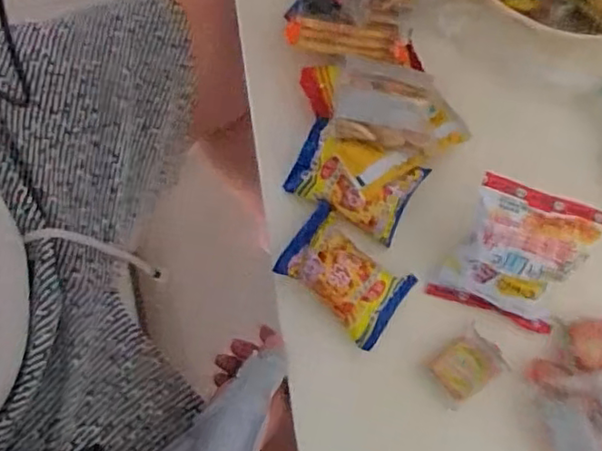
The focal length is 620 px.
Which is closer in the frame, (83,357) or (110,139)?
(83,357)

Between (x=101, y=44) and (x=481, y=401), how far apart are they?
0.45 m

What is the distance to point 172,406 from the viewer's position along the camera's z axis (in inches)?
21.13

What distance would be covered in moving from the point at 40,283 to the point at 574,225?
0.41 meters

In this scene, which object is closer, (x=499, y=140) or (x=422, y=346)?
(x=422, y=346)

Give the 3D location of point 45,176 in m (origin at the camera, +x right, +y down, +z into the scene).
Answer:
(-0.213, -0.041, 0.512)

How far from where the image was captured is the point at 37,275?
0.47 metres

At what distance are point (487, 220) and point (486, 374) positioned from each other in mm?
122

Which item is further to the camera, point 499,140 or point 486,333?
point 499,140

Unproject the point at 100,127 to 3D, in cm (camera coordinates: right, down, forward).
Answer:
(-17.9, -8.7, 55.0)

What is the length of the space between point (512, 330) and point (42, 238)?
0.38m

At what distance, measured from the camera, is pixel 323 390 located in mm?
500

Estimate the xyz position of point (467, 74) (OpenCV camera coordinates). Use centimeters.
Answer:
(14.9, -13.5, 57.0)

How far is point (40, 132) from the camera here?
52.0cm

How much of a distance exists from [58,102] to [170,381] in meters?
0.26

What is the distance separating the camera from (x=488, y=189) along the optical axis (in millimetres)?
465

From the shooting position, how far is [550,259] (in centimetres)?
47.0

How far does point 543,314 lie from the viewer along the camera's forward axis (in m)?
0.51

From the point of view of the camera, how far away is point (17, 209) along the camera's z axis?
1.572 feet

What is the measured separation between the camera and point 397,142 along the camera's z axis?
48.9 cm

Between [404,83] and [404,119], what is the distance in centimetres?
3.5
